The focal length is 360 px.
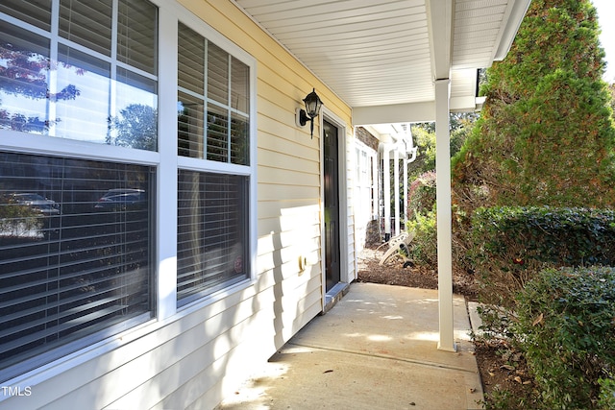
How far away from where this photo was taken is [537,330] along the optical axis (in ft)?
5.74

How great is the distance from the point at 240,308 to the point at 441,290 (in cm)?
190

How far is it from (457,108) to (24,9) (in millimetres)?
4712

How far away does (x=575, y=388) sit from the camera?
1.45 meters

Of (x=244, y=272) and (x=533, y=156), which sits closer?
(x=244, y=272)

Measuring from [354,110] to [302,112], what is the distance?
2200 millimetres

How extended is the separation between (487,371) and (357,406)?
1.24 metres

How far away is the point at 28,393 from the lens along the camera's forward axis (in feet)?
4.02

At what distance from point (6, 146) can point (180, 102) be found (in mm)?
935

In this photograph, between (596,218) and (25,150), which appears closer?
(25,150)

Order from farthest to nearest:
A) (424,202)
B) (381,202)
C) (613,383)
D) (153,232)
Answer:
1. (381,202)
2. (424,202)
3. (153,232)
4. (613,383)

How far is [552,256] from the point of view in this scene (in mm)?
2828

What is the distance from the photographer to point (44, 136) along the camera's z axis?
1293 millimetres

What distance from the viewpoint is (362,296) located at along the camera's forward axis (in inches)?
201

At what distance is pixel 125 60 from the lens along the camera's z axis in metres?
1.64

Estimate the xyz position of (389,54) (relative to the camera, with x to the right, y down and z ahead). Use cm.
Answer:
(78, -143, 338)

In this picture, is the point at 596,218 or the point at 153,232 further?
the point at 596,218

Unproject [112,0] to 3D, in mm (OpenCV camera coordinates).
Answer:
(-868, -913, 1592)

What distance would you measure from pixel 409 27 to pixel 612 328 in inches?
94.7

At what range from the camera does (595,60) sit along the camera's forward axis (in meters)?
4.40

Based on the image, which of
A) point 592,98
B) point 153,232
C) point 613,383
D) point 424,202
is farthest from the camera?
point 424,202

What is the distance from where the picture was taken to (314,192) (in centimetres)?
421

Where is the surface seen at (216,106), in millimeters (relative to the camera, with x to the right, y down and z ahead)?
(-586, -639, 2303)
